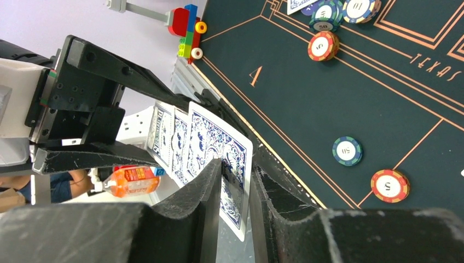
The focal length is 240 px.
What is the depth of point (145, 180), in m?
0.798
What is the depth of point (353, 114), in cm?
33.0
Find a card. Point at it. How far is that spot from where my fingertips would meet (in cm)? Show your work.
Where the fingertips would meet: pixel (233, 176), depth: about 14.8 cm
Card: pixel (158, 148), depth: about 24.3 cm
Ahead = object depth - fingertip depth = 24.3 - 14.8 = 9.5 cm
Right of the fingertips: about -7.7 cm
Down from the fingertips: about -1.2 cm
Total distance = sqrt(ahead^2 + right^2 + down^2) = sqrt(9.5^2 + (-7.7)^2 + (-1.2)^2) = 12.3 cm
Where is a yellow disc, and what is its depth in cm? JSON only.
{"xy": [200, 26], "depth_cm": 59.8}
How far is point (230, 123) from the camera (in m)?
0.530
